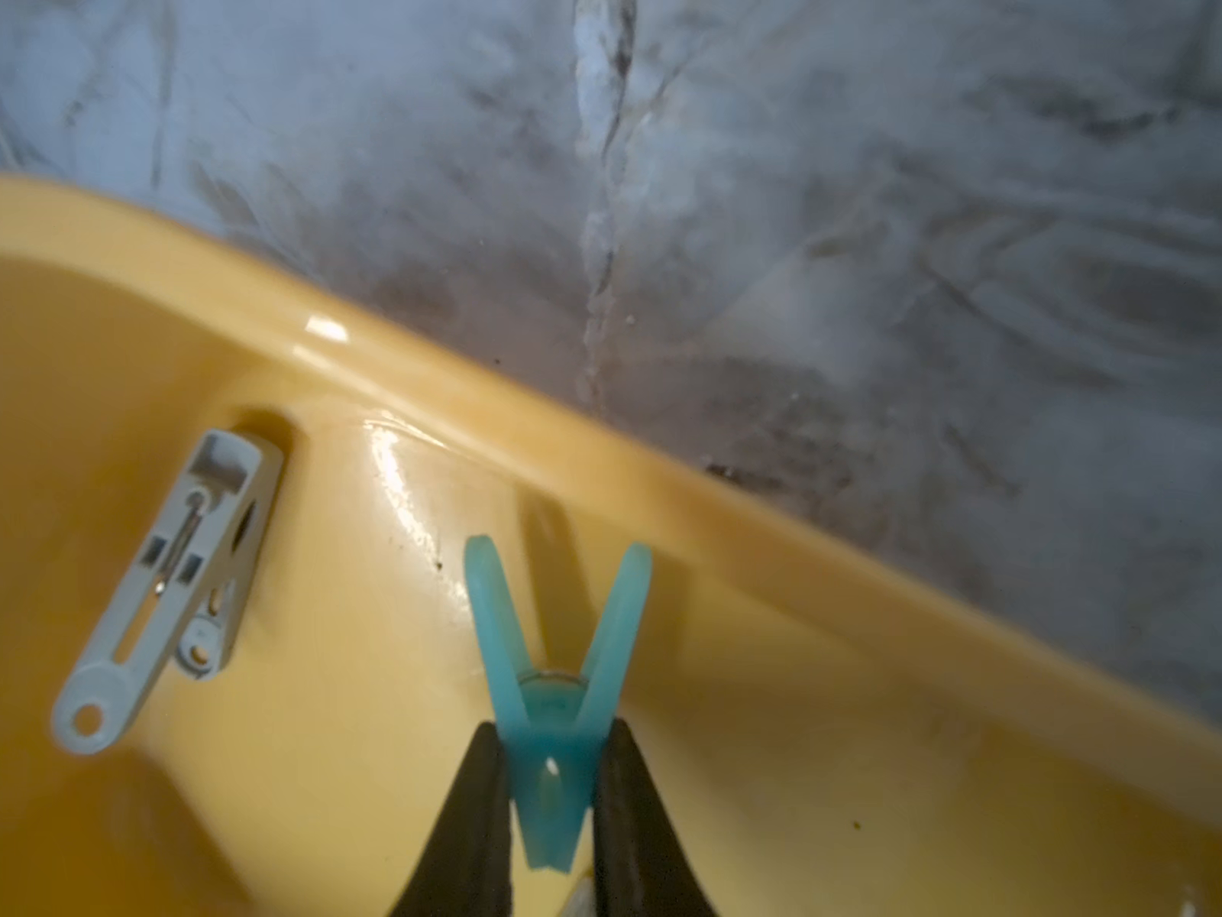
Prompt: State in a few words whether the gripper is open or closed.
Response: Closed on an object

Prompt: Please work out how wide the pale grey clothespin at pixel <181, 587> is. Roughly is fine.
Response: about 1 inch

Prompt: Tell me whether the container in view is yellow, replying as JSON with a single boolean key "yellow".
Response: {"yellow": true}

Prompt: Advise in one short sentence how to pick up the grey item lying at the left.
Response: Grip it gently across its narrow sides near the middle and lift it straight up, clear of the container's wall.

